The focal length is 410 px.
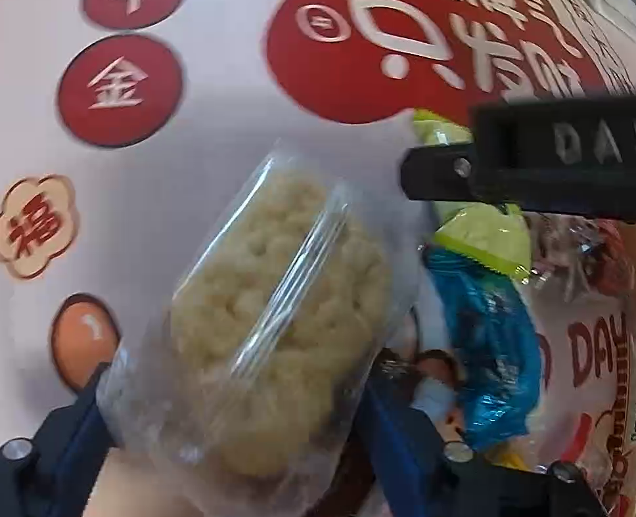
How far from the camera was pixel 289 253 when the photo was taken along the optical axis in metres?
0.105

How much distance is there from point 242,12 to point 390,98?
83mm

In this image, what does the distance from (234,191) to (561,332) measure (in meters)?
0.167

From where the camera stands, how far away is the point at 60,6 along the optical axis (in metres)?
0.144

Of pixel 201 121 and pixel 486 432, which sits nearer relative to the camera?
pixel 486 432

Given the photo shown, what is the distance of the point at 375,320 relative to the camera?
109 mm

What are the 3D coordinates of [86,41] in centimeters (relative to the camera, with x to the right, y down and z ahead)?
(-9.9, -10.1, 14.2)

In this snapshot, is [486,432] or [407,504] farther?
[486,432]

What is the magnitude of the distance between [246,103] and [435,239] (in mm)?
91

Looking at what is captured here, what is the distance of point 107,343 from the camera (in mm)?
114

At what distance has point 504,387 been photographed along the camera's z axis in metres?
0.123

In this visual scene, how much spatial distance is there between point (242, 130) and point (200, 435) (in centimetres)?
11.2

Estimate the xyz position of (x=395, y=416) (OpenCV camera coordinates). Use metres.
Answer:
(0.020, 0.037, 0.091)

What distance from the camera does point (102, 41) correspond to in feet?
0.473

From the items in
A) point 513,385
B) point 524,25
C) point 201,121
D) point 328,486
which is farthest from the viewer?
point 524,25

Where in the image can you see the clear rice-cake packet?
[274,329]

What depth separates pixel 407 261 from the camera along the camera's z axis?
154 millimetres

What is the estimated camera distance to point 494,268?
0.472ft
